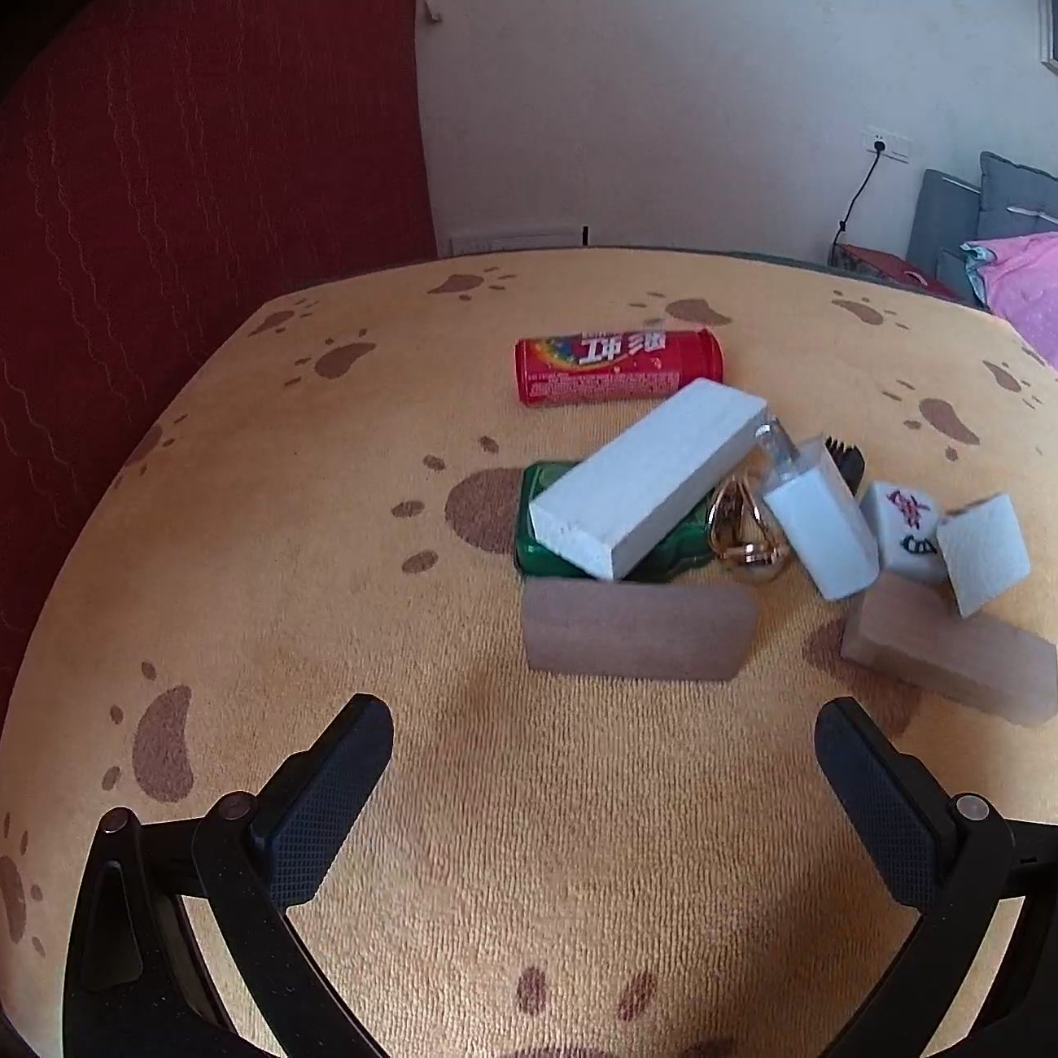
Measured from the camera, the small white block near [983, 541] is 12.5cm away.
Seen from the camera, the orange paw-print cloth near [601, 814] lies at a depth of 11.7cm.
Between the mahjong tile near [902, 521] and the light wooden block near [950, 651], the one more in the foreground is the light wooden block.
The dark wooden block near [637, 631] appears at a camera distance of 12.4cm.
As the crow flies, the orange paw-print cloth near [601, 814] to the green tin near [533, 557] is 7.6cm.
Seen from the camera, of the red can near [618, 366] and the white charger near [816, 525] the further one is the red can.
